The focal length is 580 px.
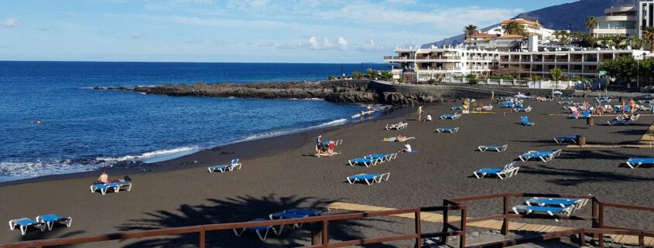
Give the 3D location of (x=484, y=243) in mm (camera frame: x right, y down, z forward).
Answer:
(2458, 1877, 9094)

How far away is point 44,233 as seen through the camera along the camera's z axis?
47.7ft

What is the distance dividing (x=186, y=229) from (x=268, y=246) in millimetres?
5753

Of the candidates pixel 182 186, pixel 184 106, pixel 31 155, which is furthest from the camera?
pixel 184 106

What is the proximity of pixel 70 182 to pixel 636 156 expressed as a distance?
842 inches

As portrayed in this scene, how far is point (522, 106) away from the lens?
49.2 m

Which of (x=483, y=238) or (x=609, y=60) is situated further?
(x=609, y=60)

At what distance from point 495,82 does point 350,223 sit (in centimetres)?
5834

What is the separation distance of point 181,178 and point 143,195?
3.56 metres

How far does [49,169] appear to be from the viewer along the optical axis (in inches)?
1072

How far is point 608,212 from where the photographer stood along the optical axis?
13352 mm

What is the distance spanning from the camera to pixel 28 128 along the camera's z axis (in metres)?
46.6

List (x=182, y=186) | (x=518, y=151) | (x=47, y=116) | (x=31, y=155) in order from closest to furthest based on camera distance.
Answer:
(x=182, y=186), (x=518, y=151), (x=31, y=155), (x=47, y=116)

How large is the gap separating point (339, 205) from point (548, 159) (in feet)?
33.3

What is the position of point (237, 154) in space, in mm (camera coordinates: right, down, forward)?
(-4695, 1633, 30656)

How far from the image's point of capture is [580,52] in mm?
79062

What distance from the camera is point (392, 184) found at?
19.1 m

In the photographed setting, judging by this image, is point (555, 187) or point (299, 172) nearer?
point (555, 187)

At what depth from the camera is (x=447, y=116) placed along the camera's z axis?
1660 inches

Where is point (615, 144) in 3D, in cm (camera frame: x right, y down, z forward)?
(1262, 91, 2541)

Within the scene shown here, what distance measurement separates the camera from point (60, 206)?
59.1ft

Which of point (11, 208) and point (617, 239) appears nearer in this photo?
point (617, 239)

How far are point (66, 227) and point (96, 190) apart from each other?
4.91 metres
